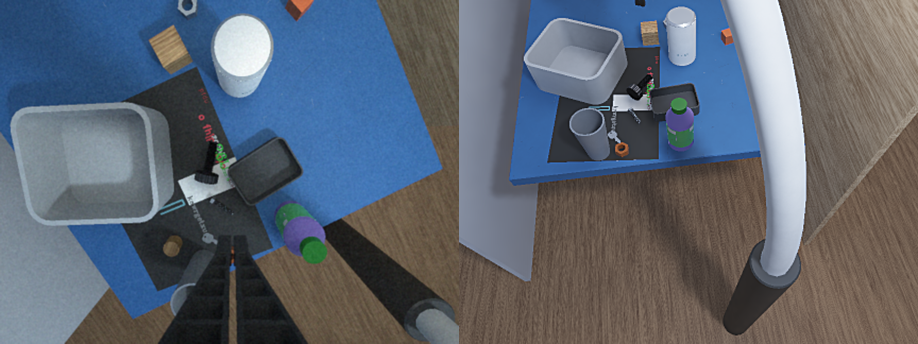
Measured from the camera, the cylinder at 172,245 is 37.5 cm away.
The z-distance from the camera to the tray at 264,170 is 37.2 cm.
The photo places the bottle at 301,232 at a depth of 28.9 cm.
The actual distance between the cylinder at 172,245 and the tray at 264,170 is close to 20.1 cm.
Of the can at 241,53 and the surface at 109,121, the shallower in depth is the can at 241,53.
In camera coordinates, the bolt at 208,168 has a depth of 35.0 cm.
Measured point to point, the bin at 93,162 and the key at 209,238 are 23.7 cm apart.
